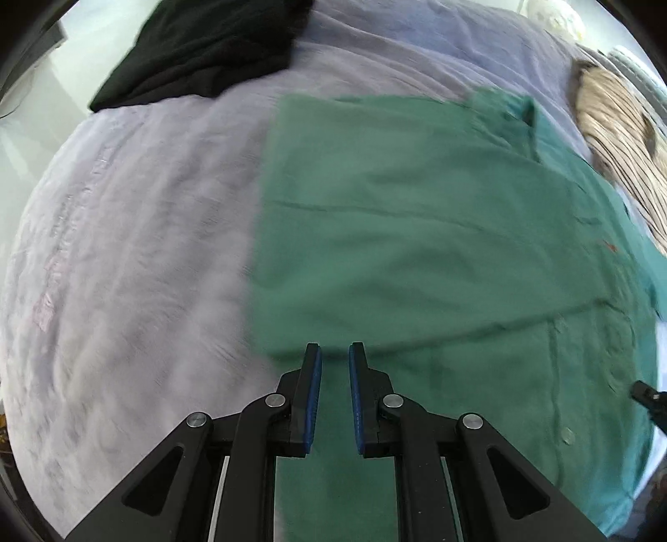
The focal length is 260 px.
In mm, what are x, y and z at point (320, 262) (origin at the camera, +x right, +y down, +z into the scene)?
(-9, -12, 158)

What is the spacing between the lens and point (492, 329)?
0.478 ft

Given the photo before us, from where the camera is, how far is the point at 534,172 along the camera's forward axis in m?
0.194

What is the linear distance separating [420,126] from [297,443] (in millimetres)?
252

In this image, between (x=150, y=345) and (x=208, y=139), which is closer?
(x=150, y=345)

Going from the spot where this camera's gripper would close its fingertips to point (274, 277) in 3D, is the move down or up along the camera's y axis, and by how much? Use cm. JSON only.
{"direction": "up", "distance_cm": 3.7}

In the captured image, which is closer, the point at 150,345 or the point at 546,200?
the point at 150,345

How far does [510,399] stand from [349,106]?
28.4 cm

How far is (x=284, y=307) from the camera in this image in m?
0.147

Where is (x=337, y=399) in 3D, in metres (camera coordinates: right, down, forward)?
(0.001, 0.064, 0.129)

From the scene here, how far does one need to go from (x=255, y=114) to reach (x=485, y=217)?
0.731 ft

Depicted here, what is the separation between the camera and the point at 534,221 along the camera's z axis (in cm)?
18.0

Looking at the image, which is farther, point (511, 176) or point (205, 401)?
point (511, 176)

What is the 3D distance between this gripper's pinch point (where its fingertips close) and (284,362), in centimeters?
3.0

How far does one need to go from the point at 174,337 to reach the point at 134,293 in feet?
0.160

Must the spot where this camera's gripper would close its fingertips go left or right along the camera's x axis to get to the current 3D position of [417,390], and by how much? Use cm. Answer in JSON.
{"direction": "right", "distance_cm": 4.7}

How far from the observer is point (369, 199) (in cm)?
17.2

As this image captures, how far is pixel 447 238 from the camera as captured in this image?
162 millimetres

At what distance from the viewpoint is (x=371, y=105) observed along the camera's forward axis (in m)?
0.214

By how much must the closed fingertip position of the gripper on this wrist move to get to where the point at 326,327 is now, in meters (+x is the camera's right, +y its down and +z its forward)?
(-0.005, -0.009, 0.011)

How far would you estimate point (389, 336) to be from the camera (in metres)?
0.139

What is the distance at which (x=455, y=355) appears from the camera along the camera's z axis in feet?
0.455

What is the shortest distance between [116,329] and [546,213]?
0.382 m

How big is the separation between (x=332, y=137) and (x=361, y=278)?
5.24 inches

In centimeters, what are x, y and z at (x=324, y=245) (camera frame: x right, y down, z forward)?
(-0.7, -2.3, 16.2)
